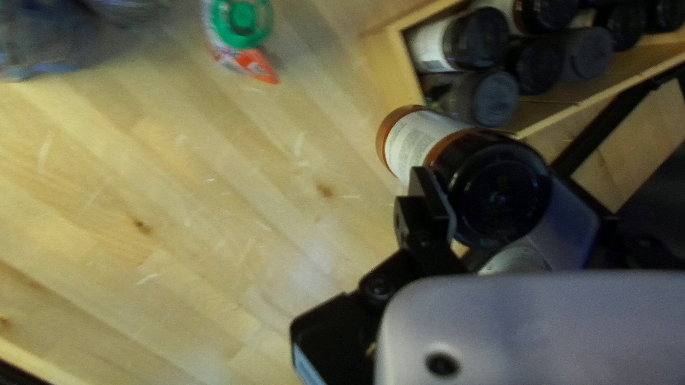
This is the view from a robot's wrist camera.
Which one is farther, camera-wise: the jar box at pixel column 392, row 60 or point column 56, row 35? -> The jar box at pixel column 392, row 60, it's more distant.
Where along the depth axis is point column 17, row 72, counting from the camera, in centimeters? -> I'd say 23cm.
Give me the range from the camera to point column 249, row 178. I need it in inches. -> Roughly 14in from the viewpoint.
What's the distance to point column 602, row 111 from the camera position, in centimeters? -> About 50cm from the camera.
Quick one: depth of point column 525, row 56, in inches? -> Point column 525, row 56 sits about 12in away.
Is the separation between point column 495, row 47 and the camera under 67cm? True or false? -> true
